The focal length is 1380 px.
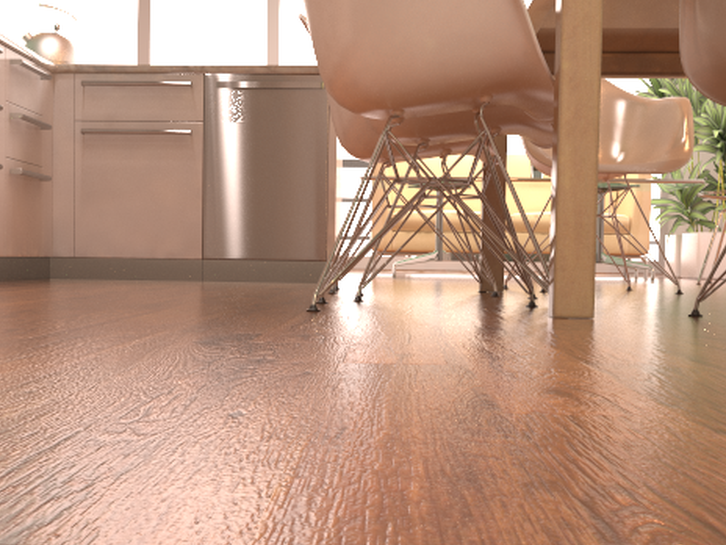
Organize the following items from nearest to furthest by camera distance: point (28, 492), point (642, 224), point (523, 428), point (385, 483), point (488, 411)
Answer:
point (28, 492) < point (385, 483) < point (523, 428) < point (488, 411) < point (642, 224)

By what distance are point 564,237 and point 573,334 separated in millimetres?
592

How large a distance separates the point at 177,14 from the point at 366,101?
8363mm

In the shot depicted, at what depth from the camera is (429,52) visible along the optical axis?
2.73m

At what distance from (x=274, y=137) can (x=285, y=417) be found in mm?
4903

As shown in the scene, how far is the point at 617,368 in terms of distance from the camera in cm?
138

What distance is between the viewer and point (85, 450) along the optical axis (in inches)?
28.8

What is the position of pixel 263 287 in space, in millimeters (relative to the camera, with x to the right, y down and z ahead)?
(-347, 53, 4799)

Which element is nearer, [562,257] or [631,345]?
[631,345]

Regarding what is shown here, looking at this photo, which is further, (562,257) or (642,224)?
(642,224)

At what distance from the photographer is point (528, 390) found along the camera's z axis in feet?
3.71

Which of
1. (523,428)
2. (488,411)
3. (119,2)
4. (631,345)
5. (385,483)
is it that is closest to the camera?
(385,483)

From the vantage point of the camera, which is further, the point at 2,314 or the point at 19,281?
the point at 19,281

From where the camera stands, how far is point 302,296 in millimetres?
3723

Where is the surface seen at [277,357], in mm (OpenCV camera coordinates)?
(-90, 90, 1443)

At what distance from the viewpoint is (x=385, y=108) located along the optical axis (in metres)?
2.85

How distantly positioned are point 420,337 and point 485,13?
101 cm

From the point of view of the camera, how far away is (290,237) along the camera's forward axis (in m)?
5.76

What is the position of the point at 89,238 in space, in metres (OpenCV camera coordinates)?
(-1.15, -0.14, 5.78)

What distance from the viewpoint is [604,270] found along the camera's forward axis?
10849 mm

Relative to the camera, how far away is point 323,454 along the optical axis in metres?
0.74

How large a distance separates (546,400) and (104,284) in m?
3.98

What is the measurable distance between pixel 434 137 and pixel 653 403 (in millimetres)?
2523
